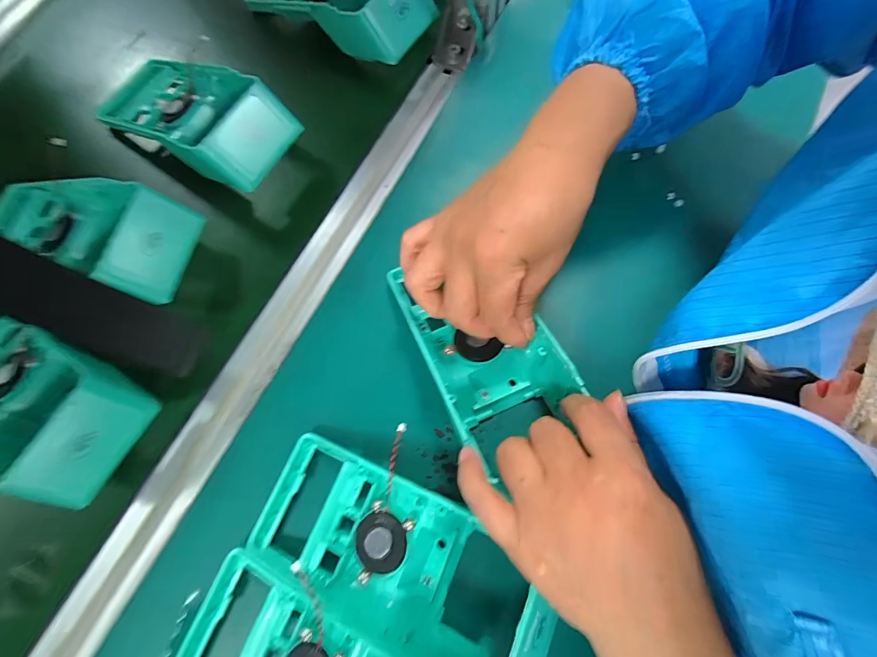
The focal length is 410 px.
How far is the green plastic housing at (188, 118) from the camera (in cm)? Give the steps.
Endpoints: (131, 76), (283, 156)
Physical span ≈ 14.7 cm
Span in pixels = √((283 - 131)² + (156 - 76)²) = 172 px
Distance from the camera = focal length · physical span / span in pixels = 410 · 14.7 / 172 = 35.0 cm
